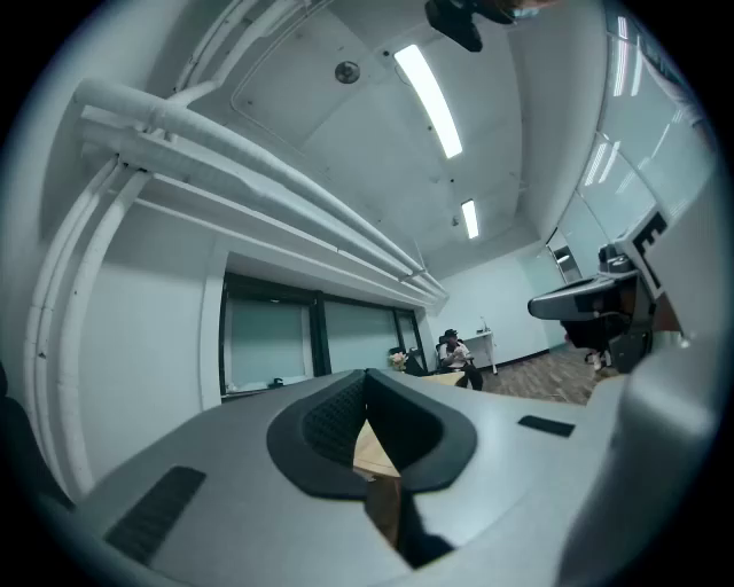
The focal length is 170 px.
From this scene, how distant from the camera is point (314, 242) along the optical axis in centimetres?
133.6

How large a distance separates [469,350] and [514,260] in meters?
2.40

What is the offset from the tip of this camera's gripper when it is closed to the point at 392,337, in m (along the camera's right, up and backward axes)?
(0.445, -0.711, -2.624)

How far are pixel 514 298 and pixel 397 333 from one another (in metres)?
2.92

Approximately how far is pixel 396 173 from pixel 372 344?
2299 mm

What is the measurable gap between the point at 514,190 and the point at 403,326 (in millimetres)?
3527

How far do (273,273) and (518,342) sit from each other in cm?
455.2

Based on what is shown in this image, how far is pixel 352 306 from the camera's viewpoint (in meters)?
2.21

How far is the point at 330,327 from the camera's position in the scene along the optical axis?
178.5cm

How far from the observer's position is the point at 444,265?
4.43 meters

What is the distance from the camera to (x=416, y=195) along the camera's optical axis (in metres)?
2.41

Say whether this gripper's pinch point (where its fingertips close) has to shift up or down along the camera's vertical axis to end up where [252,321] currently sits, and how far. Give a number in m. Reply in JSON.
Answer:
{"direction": "down", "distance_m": 0.180}

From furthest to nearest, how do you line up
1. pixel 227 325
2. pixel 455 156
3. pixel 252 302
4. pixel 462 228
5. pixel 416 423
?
pixel 462 228, pixel 455 156, pixel 252 302, pixel 227 325, pixel 416 423

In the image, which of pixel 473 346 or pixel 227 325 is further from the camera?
pixel 473 346

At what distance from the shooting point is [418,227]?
3157mm

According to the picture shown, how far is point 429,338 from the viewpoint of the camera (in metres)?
3.31

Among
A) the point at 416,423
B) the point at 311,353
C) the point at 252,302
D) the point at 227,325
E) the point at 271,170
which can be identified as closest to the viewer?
the point at 416,423

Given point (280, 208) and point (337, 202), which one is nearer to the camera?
point (280, 208)

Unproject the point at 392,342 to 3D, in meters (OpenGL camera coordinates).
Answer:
(0.449, -0.831, -2.698)

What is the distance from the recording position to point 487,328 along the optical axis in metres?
3.41

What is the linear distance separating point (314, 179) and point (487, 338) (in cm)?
433.1

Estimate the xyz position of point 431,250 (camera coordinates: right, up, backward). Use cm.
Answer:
(166.1, 100.6, -407.3)

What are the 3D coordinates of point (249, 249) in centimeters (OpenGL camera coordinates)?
(-74.3, 26.8, -97.6)

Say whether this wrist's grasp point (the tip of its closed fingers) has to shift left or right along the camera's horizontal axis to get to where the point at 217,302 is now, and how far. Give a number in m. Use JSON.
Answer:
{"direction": "left", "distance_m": 0.768}

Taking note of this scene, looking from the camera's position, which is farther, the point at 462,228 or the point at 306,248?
the point at 462,228

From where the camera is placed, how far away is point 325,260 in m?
1.55

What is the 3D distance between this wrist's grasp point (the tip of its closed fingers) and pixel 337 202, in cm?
110.5
